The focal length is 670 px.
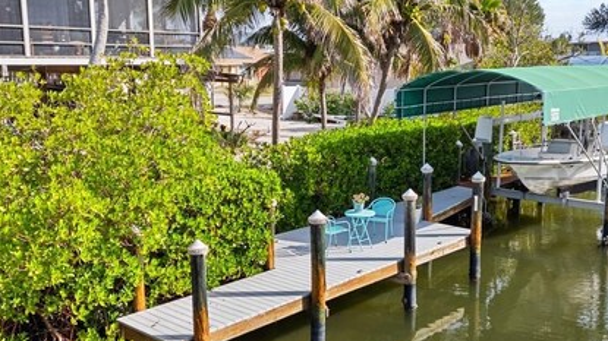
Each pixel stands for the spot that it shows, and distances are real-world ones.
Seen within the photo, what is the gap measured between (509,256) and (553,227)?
2805mm

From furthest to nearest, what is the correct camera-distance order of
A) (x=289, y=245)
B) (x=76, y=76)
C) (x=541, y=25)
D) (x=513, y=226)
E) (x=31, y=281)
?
(x=541, y=25)
(x=513, y=226)
(x=289, y=245)
(x=76, y=76)
(x=31, y=281)

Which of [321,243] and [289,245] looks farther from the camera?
[289,245]

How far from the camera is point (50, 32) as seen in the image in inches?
887

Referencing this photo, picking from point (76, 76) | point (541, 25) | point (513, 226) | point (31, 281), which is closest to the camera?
point (31, 281)

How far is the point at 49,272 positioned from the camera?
24.0ft

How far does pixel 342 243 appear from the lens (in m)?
12.1

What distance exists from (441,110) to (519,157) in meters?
2.18

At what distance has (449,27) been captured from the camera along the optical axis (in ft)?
70.6

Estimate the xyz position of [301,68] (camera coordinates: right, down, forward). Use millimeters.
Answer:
(-70, -2988, 19683)

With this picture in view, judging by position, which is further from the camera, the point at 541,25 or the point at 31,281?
the point at 541,25

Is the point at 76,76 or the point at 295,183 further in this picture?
the point at 295,183

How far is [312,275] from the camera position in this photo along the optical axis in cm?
957

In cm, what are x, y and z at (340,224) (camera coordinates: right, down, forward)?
(71, 104, 1279)

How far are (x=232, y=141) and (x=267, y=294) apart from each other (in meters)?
11.6

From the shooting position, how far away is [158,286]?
938 cm

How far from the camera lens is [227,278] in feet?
34.2

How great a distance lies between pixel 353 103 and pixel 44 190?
1143 inches

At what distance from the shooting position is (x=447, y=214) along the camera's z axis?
48.2 ft

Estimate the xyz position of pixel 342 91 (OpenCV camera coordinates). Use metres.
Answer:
(2.10, -4.33, 36.72)

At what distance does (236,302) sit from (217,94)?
3832cm

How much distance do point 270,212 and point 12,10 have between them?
1515cm

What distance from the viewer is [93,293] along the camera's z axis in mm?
8095
